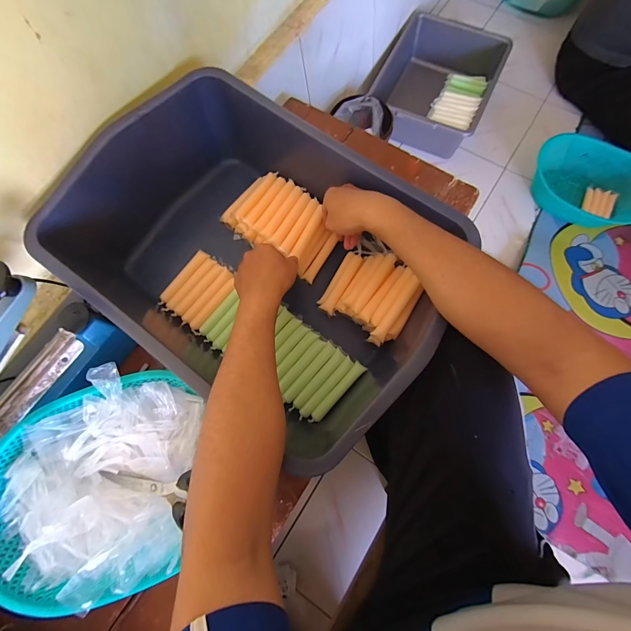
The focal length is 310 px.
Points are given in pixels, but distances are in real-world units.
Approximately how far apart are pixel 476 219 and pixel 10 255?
1018mm

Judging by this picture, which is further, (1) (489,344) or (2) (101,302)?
(2) (101,302)

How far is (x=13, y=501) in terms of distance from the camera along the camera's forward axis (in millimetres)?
369

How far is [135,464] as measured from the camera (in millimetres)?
399

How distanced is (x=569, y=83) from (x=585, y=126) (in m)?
0.15

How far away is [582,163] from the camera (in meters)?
0.91

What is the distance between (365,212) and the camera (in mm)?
359

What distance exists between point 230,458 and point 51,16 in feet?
1.66

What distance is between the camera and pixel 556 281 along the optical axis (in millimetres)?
795

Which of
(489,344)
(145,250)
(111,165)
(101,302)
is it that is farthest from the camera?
(145,250)

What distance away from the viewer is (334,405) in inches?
18.08

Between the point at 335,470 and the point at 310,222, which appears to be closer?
the point at 310,222

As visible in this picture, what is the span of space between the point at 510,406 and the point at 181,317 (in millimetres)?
481

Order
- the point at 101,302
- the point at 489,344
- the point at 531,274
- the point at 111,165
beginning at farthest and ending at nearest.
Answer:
the point at 531,274, the point at 111,165, the point at 101,302, the point at 489,344

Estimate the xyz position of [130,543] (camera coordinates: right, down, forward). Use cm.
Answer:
(-22.0, 27.2, 36.9)

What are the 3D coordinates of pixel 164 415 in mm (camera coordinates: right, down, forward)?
(-195, 129, 400)

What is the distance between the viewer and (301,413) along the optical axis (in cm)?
45.5

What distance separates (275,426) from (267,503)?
6.2 cm

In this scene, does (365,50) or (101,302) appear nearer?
(101,302)

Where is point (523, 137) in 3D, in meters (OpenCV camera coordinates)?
(0.644, -0.551, 0.957)

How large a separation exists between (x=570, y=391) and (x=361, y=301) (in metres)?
0.25

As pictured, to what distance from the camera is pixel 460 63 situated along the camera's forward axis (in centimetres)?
100.9

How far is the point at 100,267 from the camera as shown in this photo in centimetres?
47.7
